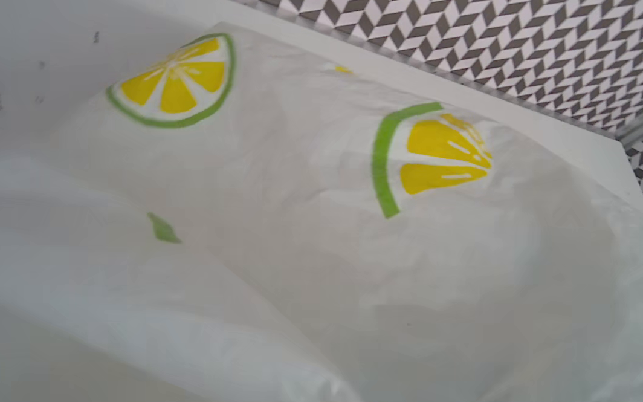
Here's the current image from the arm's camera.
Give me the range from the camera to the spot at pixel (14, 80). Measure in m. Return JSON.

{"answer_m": 0.323}

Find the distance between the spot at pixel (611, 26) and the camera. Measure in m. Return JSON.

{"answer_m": 0.559}

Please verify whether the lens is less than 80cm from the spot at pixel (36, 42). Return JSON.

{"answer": true}

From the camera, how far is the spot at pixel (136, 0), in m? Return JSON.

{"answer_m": 0.395}

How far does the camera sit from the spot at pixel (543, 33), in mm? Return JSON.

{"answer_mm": 564}

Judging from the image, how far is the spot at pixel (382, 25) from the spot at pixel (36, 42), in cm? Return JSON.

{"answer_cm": 37.8}

